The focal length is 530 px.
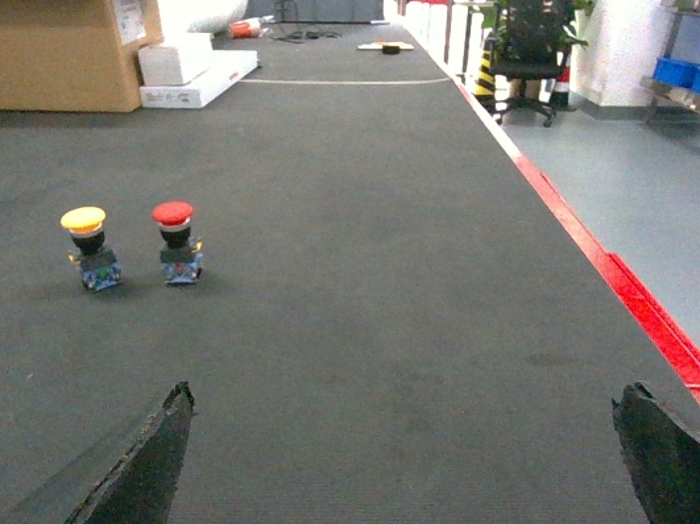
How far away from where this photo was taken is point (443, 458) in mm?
352

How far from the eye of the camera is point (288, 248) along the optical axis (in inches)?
24.27

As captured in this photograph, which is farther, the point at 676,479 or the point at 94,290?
the point at 94,290

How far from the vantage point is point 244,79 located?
4.928ft

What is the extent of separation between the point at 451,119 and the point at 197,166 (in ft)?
1.82

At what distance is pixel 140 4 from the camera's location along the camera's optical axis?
1.18 meters

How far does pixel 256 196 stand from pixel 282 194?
0.125ft

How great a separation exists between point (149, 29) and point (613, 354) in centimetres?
120.5

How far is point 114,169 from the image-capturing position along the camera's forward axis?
0.86m

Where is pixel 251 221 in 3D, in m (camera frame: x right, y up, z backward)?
(-0.126, 0.051, -0.681)

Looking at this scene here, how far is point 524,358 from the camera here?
17.49 inches

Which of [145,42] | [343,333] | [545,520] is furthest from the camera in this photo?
[145,42]

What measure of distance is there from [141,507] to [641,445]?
8.5 cm

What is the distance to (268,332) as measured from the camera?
47.2 centimetres

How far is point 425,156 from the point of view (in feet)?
3.04

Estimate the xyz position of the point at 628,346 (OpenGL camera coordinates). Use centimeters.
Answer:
(24.4, -7.5, -45.8)

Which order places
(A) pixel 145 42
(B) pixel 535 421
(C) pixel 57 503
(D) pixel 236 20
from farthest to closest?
1. (D) pixel 236 20
2. (A) pixel 145 42
3. (B) pixel 535 421
4. (C) pixel 57 503

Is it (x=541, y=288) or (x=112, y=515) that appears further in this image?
(x=541, y=288)

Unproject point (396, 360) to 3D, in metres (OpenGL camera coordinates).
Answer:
(0.039, -0.083, -0.440)

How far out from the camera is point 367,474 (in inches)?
13.43

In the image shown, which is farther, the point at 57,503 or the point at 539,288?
the point at 539,288

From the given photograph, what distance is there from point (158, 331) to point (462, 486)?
0.957 feet

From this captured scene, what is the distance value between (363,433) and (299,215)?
1.265 ft
